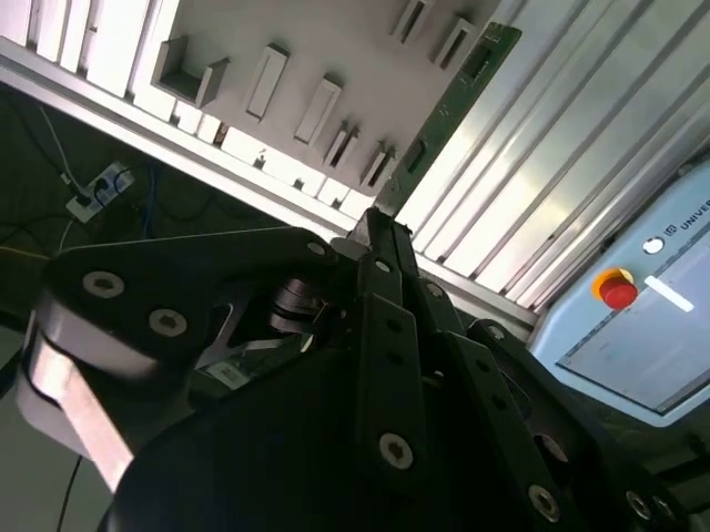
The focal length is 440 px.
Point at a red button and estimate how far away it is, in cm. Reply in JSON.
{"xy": [617, 293], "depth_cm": 39.4}
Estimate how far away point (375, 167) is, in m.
0.363
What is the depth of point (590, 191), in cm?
40.1
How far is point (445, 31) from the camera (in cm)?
32.8
